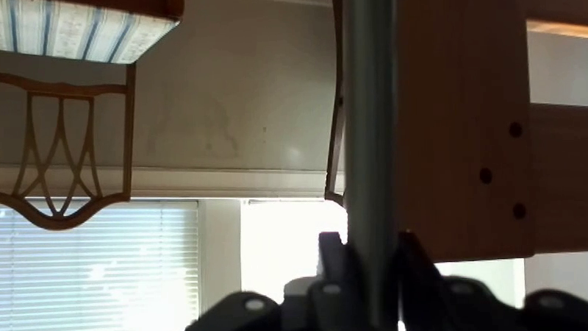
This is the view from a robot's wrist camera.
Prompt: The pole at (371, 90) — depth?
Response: 14.8 cm

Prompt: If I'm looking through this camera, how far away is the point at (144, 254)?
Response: 167.7 cm

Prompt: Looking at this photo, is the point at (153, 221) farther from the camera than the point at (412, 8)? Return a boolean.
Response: true

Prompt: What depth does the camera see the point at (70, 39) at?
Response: 131.4 cm

